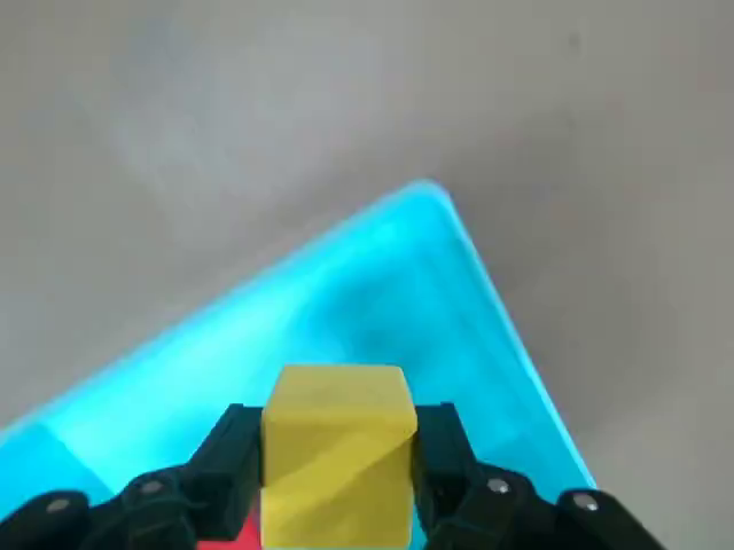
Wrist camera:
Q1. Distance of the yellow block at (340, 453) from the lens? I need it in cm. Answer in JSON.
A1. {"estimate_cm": 12.4}

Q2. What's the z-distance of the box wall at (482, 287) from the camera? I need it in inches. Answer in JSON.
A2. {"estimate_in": 8.8}

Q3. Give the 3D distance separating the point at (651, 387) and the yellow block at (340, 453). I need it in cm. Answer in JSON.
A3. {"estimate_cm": 34.0}

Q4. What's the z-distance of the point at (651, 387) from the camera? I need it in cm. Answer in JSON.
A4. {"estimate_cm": 36.1}

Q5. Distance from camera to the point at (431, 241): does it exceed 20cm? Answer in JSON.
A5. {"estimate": true}

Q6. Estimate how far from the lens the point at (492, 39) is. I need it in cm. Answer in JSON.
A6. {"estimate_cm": 27.9}

